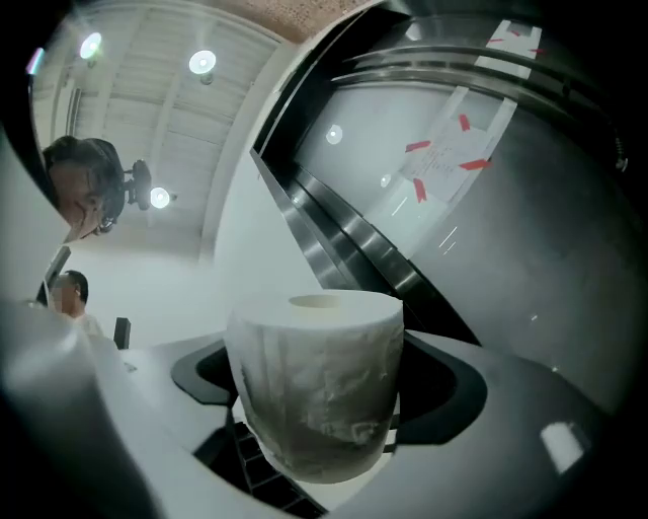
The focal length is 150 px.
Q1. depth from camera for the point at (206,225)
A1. Approximately 3.89 m.

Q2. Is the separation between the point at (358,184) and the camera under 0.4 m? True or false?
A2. false

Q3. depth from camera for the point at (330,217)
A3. Roughly 0.74 m from the viewpoint.

